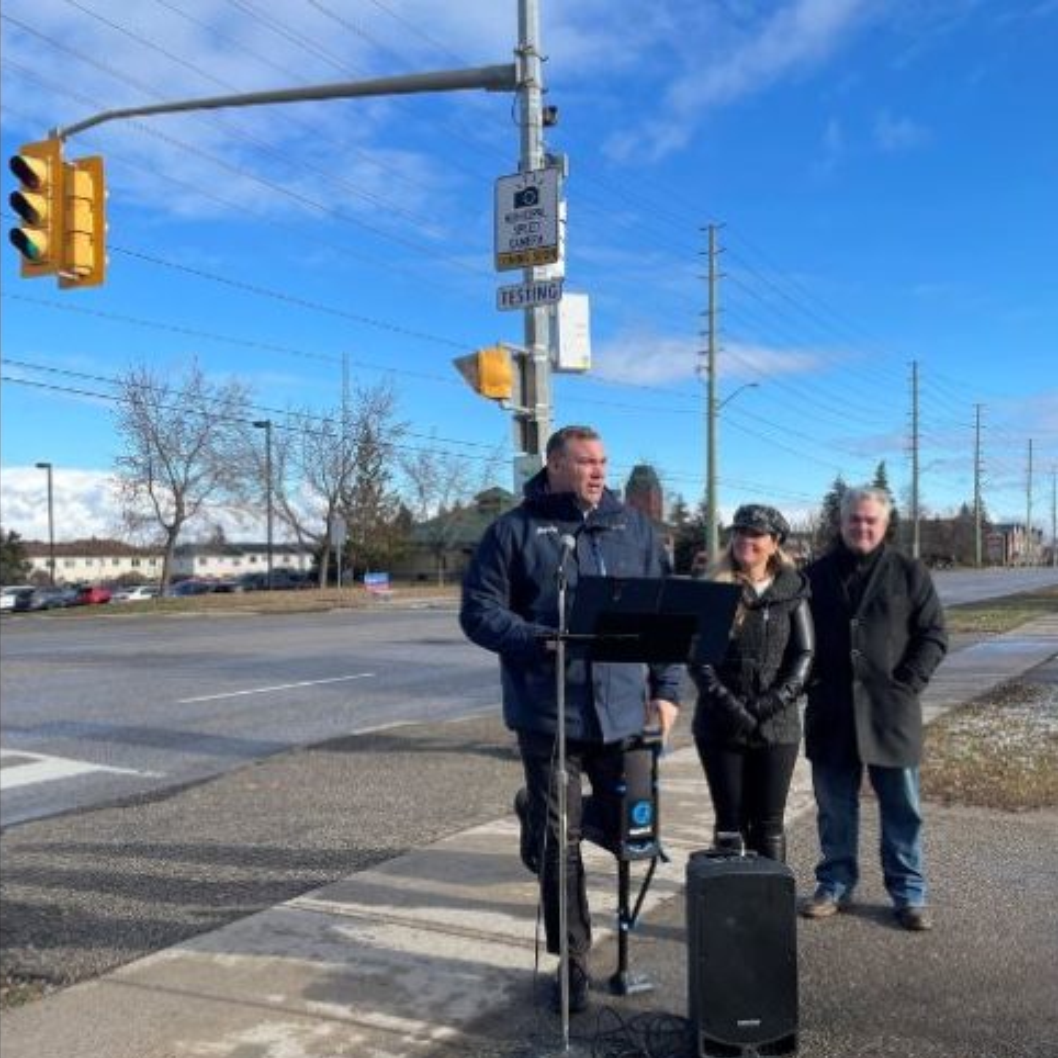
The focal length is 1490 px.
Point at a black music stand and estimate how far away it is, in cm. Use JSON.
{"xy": [646, 639], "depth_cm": 462.5}
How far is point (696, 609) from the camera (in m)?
4.675
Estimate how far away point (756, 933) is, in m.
4.702
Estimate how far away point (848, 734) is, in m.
5.896
